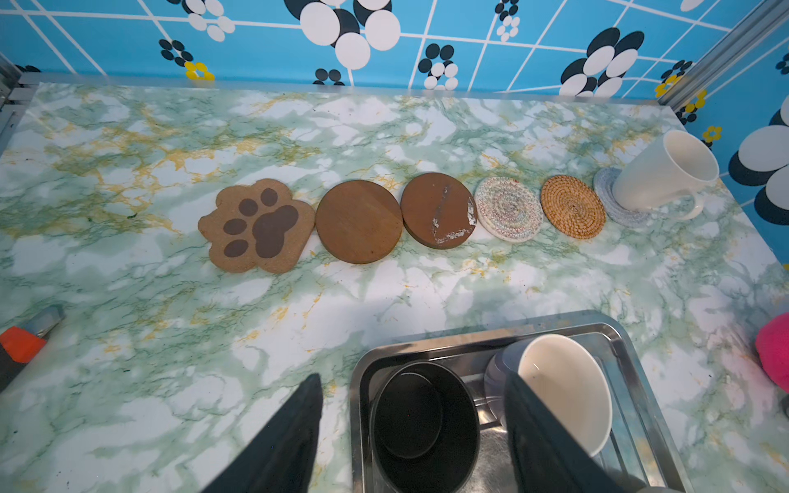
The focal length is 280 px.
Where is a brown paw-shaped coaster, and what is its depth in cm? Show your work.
Pixel: (259, 226)
Edge pixels: (256, 264), (257, 182)
Size in the image = √((257 - 256)² + (264 - 182)²) = 82 px
Actual size ≈ 10.3 cm
Depth = focal length × actual size / size in the image = 280 × 10.3 / 82 = 35.2 cm
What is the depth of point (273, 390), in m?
0.27
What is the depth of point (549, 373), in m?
0.30
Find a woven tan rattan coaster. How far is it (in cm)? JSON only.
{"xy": [573, 208], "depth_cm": 43.4}
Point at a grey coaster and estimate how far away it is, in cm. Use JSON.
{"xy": [634, 220], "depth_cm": 44.4}
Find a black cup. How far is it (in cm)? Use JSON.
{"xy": [425, 423], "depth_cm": 27.2}
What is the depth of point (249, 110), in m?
0.41
